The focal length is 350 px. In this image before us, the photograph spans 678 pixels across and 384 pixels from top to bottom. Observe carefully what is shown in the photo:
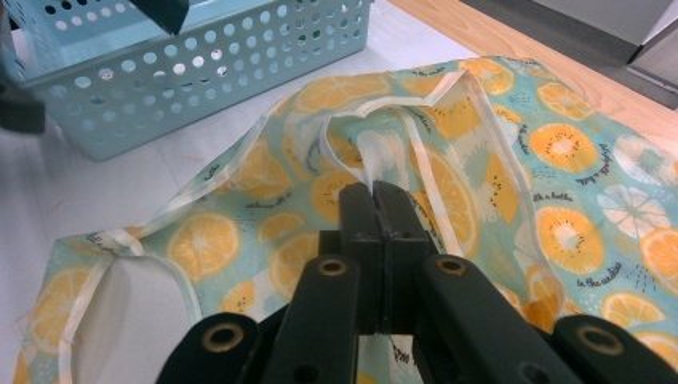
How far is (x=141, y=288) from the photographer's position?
0.214m

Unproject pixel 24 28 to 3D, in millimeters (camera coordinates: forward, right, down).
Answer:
(307, -278, -145)

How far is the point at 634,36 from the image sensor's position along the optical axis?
1.234 metres

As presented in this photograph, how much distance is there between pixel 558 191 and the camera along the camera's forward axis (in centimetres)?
23.4

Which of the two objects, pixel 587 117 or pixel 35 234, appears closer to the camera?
pixel 35 234

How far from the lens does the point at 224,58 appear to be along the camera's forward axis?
268 millimetres

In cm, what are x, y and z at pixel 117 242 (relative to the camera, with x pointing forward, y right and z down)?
(21.7, -13.9, 3.2)

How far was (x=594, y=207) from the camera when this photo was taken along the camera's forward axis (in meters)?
0.226

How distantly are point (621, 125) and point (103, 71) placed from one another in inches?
14.77

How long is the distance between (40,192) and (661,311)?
0.417 metres

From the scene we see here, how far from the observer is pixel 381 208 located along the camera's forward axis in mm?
94

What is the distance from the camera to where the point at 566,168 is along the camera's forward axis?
245 millimetres

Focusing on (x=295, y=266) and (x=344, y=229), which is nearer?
(x=344, y=229)

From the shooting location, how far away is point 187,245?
225mm

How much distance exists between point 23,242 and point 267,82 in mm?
215

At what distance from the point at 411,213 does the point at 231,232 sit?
6.63 inches

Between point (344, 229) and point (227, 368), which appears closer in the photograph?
point (227, 368)

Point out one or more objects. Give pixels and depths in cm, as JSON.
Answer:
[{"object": "bag", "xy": [560, 223], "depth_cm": 22.2}]
